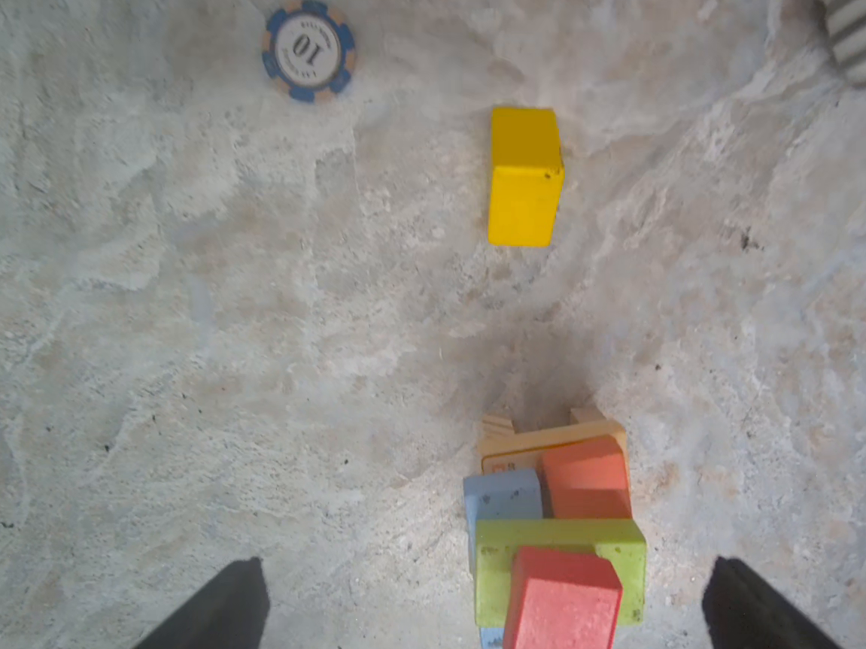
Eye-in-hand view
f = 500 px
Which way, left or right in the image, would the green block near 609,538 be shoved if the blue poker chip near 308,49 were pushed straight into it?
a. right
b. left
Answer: a
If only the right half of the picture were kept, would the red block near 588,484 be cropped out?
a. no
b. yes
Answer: a
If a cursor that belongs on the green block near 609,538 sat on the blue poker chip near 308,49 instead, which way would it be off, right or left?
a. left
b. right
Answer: a
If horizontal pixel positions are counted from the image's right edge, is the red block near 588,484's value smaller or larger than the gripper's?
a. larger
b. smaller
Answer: b
